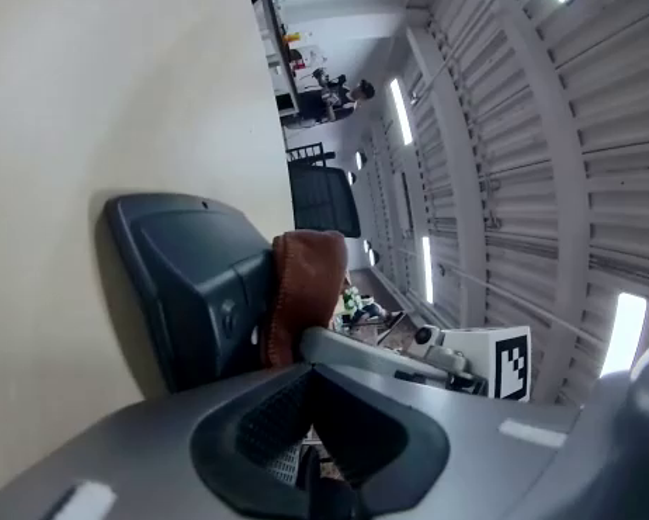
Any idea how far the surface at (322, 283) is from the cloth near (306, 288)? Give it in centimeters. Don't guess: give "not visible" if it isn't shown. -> Approx. 1.1 centimeters.
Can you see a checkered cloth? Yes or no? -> No.
